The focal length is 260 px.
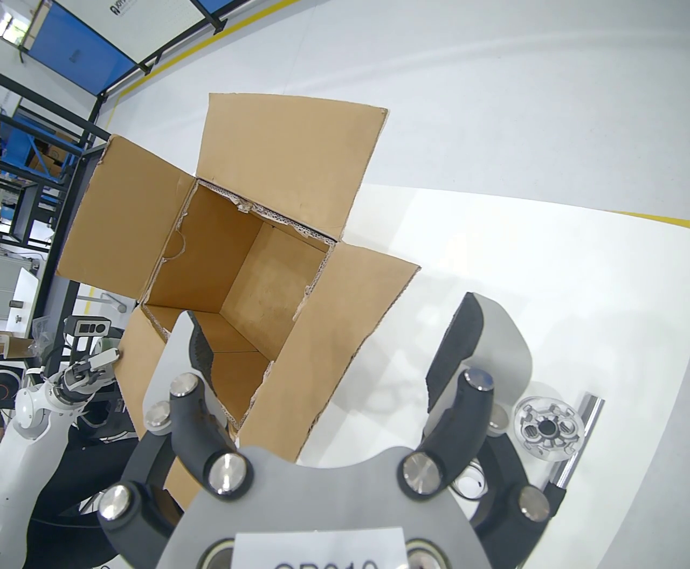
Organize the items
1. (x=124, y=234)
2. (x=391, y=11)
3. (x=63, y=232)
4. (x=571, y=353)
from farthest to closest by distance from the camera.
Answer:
(x=391, y=11) → (x=63, y=232) → (x=124, y=234) → (x=571, y=353)

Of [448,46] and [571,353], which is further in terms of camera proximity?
[448,46]

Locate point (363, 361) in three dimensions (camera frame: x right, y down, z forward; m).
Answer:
(0.034, 0.121, 0.389)

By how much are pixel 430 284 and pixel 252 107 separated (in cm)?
32.5

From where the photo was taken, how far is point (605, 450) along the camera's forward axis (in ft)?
0.795

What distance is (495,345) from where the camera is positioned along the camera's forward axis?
79 mm

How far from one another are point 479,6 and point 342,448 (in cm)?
171.5

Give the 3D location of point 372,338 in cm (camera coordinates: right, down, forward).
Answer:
(4.8, 8.6, 39.0)

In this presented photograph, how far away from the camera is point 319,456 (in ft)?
1.293

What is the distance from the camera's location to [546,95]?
32.67 inches

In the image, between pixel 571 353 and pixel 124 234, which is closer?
pixel 571 353

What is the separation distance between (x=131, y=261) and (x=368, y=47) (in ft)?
4.940

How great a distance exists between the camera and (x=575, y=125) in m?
0.767

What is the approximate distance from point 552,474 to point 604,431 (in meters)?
0.071

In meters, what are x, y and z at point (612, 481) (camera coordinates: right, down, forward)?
(0.275, 0.202, 0.233)

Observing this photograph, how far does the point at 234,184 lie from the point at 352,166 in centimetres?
17.3

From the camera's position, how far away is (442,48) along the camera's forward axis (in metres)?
1.068

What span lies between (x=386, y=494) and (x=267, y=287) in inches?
18.11

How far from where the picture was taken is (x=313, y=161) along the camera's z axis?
10.63 inches

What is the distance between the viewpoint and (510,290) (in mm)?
313

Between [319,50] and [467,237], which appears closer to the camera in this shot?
[467,237]

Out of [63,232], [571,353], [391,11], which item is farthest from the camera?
[391,11]

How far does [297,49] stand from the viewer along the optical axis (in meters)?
1.450
